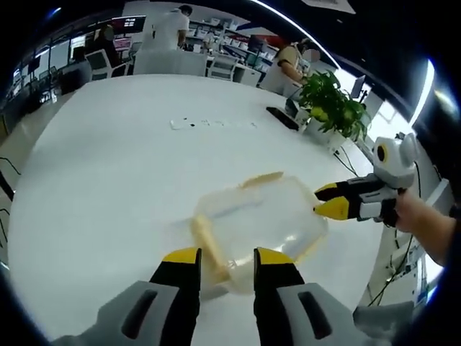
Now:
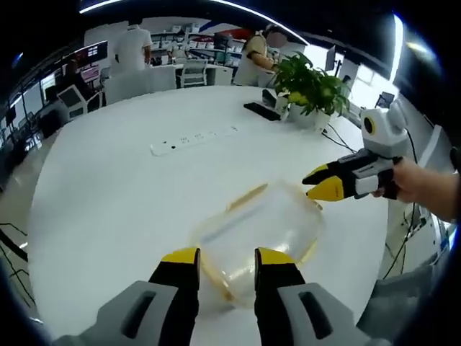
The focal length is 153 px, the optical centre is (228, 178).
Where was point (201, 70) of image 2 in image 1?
[230, 67]
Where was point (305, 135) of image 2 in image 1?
[318, 151]
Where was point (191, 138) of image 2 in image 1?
[212, 122]
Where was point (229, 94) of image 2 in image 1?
[253, 94]
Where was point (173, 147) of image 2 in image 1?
[192, 125]
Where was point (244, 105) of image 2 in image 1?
[266, 108]
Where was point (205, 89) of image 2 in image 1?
[231, 84]
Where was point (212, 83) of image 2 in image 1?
[238, 81]
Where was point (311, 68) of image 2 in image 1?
[338, 88]
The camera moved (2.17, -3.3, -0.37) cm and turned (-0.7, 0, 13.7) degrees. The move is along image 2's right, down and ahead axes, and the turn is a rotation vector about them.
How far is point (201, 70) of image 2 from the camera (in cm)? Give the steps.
Same point in image 1: (230, 67)
Lens distortion: too large to triangulate
Depth ≈ 243.0 cm
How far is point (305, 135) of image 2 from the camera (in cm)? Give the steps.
Same point in image 1: (318, 151)
Lens distortion: too large to triangulate
Depth ≈ 54.7 cm
